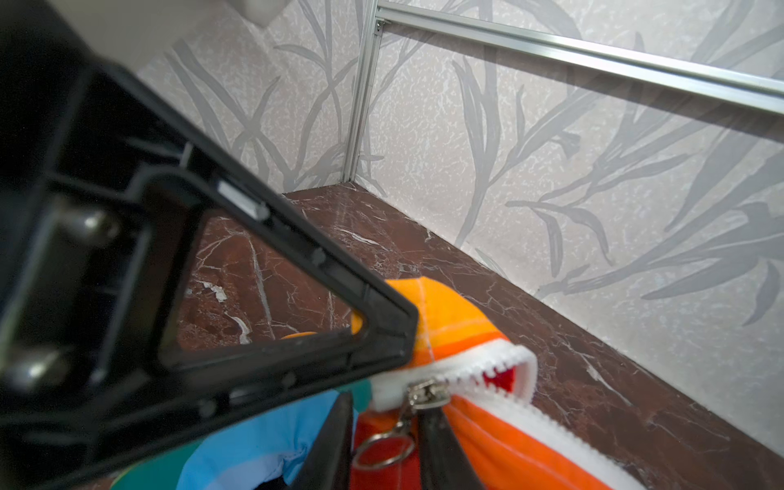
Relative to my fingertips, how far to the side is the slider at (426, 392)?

1.3 centimetres to the right

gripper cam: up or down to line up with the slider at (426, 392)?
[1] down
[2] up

[2] up

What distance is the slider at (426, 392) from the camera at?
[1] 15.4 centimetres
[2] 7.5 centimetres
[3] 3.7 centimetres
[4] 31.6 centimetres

[2] 7.5 centimetres

